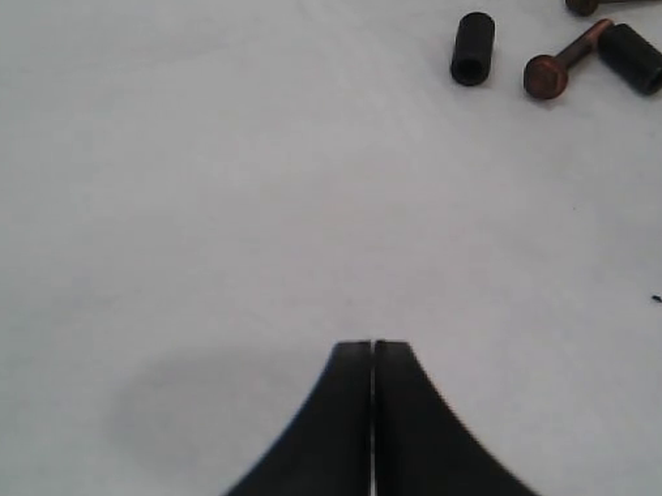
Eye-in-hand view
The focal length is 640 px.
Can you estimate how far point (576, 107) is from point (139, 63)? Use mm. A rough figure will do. 194mm
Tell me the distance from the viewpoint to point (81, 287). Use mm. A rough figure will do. 220mm
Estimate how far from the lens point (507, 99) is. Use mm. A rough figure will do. 283mm
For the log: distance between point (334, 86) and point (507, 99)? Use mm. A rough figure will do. 77mm
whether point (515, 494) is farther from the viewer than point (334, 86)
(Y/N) N
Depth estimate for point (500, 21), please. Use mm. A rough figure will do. 315mm
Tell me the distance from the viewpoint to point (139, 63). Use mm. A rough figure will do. 284mm
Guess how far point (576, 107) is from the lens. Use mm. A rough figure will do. 282mm
